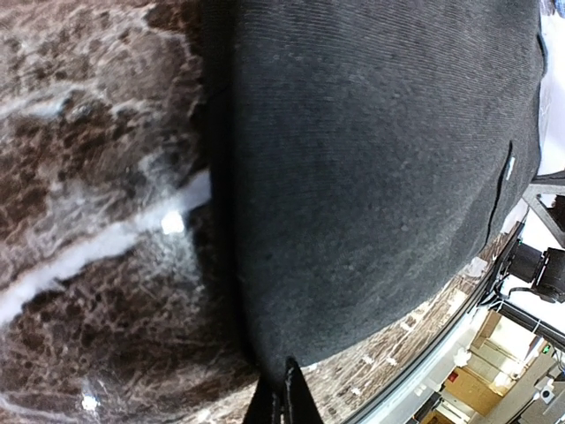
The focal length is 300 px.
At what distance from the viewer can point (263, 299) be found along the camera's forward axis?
7.2 cm

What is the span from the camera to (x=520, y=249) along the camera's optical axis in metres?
0.416

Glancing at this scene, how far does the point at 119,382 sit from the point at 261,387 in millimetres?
38

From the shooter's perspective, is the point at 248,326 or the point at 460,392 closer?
the point at 248,326

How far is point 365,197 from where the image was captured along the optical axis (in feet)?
0.250

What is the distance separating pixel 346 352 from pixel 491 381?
669.7 centimetres

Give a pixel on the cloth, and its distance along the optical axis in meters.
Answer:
(371, 159), 0.072 meters

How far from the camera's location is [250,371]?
0.091 m

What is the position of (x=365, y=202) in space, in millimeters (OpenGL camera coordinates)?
(24, 3, -77)

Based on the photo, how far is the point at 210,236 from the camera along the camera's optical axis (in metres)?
0.063

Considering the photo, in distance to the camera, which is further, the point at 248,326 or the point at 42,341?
the point at 248,326

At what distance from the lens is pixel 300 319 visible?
8.3 centimetres

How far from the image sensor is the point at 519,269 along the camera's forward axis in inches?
16.05

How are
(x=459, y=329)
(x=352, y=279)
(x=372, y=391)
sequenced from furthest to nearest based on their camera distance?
1. (x=459, y=329)
2. (x=372, y=391)
3. (x=352, y=279)

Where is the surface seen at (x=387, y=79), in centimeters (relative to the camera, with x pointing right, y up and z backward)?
(2.7, 3.2, -6.4)

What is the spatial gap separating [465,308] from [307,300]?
359 mm

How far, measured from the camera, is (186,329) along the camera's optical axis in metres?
0.068

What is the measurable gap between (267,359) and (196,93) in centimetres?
7.3
